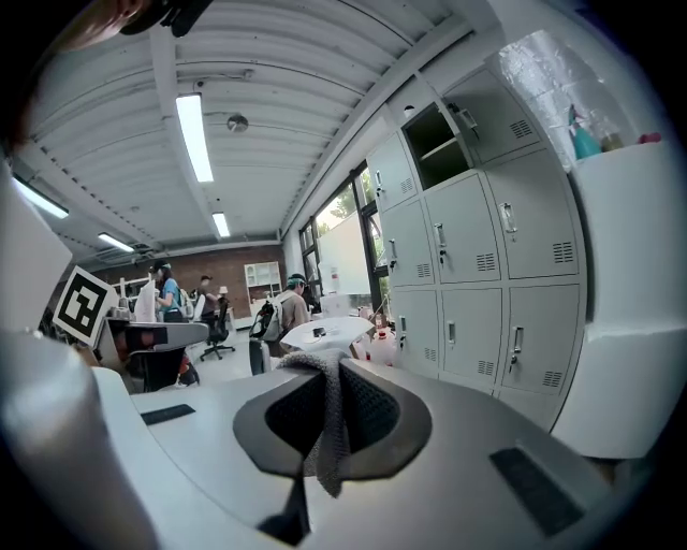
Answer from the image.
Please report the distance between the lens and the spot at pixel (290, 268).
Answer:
4.464 m
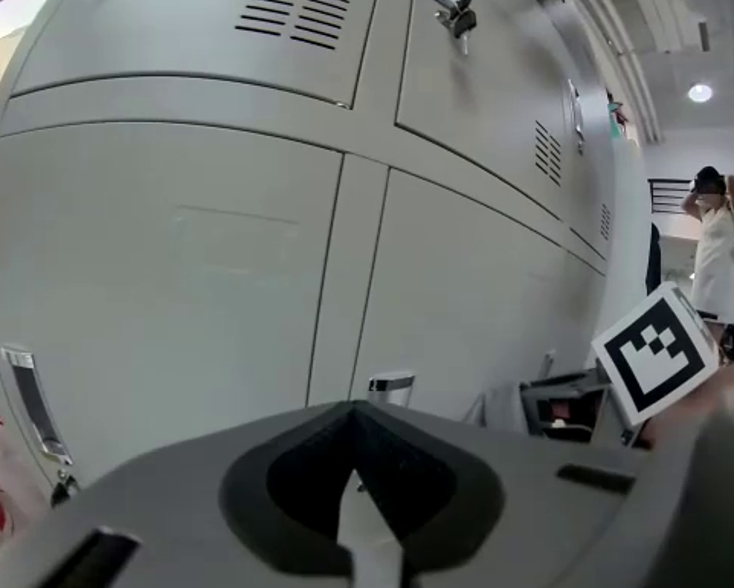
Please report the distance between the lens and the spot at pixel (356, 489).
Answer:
0.186 m
